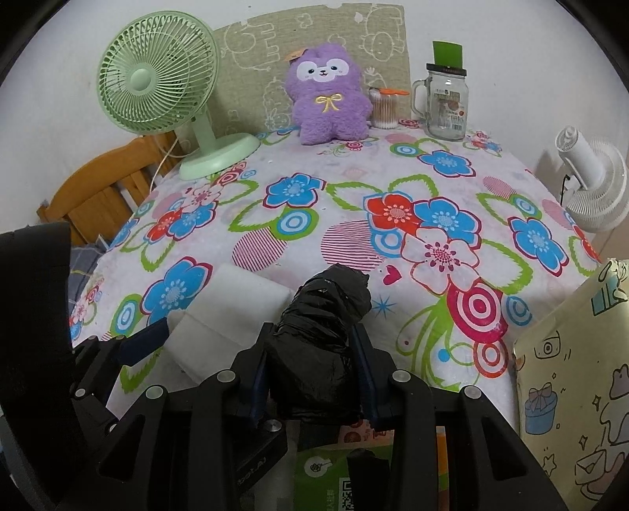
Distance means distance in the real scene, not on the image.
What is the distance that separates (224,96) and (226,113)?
0.042 metres

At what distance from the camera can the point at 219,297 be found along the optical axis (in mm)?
150

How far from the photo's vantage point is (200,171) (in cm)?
37.0

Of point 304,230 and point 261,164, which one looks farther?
point 261,164

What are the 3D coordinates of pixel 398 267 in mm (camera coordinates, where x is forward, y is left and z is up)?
(180, -66, 2)

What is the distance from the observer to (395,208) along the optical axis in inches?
8.95

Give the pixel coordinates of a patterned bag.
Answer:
[573, 385]

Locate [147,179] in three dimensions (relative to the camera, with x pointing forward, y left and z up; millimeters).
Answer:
(537, 468, 255)

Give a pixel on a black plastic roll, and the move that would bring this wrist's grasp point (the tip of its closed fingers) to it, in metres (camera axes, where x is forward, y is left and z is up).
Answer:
(322, 337), offset (-0.018, -0.003, 0.004)

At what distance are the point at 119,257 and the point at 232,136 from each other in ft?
1.084

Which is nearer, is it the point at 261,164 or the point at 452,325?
the point at 452,325

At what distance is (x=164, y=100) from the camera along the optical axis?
23.3cm

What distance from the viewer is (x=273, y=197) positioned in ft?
0.903

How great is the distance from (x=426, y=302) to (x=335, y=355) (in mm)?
92

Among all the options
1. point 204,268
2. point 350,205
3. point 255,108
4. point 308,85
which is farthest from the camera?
point 255,108

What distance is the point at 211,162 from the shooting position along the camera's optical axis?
0.367 m

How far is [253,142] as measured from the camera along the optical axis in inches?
15.89

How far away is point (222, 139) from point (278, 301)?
1.429ft

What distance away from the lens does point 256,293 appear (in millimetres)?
158
